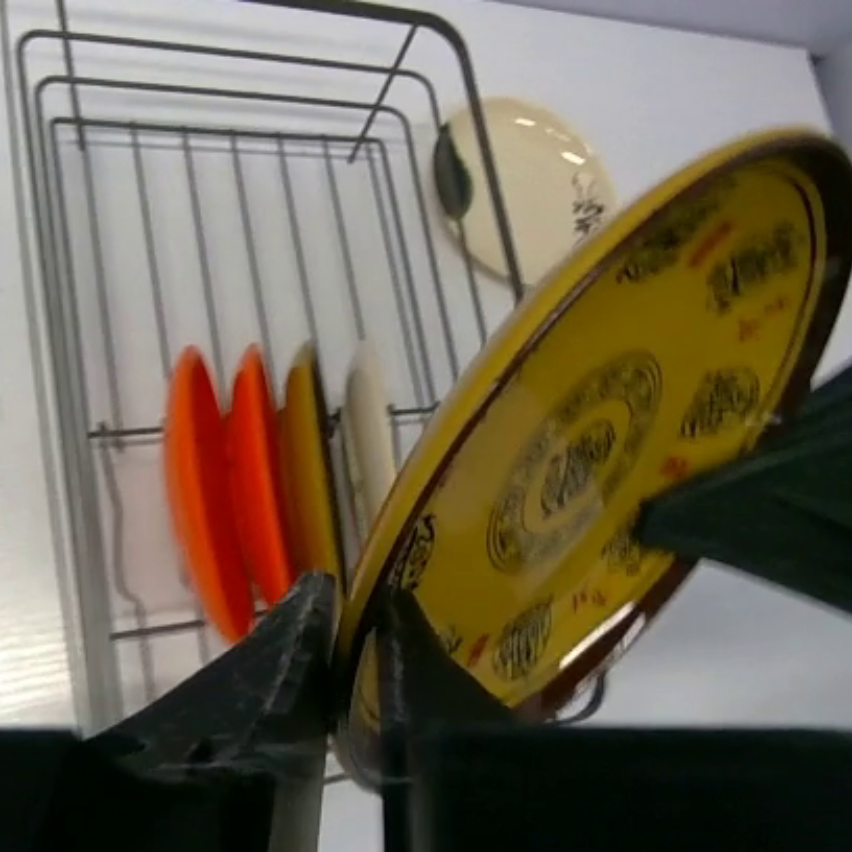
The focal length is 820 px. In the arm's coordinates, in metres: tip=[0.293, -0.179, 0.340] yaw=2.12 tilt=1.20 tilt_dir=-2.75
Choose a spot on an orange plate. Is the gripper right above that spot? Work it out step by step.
Orange plate: at (195, 433)
Going straight down, the gripper lands at: (354, 600)
Error right in the image ≈ -0.007 m
Error up in the image ≈ 0.098 m
Image right, in the arm's axes = (cos(yaw), sin(yaw)) = (cos(2.12), sin(2.12)) = (-0.522, 0.853)
Image up, in the arm's axes = (-sin(yaw), cos(yaw)) = (-0.853, -0.522)
Move = error right × image right + error up × image up = -0.007 × (-0.522, 0.853) + 0.098 × (-0.853, -0.522) = (-0.080, -0.057) m
Goal = tip + move = (0.293, -0.179) + (-0.080, -0.057) = (0.213, -0.236) m
Length of the move = √((-0.080)² + (-0.057)²) = 0.098 m
Lined up (within 0.02 m)? 0.098 ≥ 0.02, so no
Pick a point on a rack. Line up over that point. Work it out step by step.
Rack: at (224, 197)
Going straight down, the gripper lands at: (354, 600)
Error right in the image ≈ 0.016 m, ignoring height (the point only appears left of the landing spot because of the viewpoint)
Error up in the image ≈ 0.308 m
Image right, in the arm's axes = (cos(yaw), sin(yaw)) = (cos(2.12), sin(2.12)) = (-0.522, 0.853)
Image up, in the arm's axes = (-sin(yaw), cos(yaw)) = (-0.853, -0.522)
Move = error right × image right + error up × image up = 0.016 × (-0.522, 0.853) + 0.308 × (-0.853, -0.522) = (-0.271, -0.147) m
Goal = tip + move = (0.293, -0.179) + (-0.271, -0.147) = (0.022, -0.326) m
Length of the move = √((-0.271)² + (-0.147)²) = 0.308 m
Already lined up (within 0.02 m)? 0.308 ≥ 0.02, so no
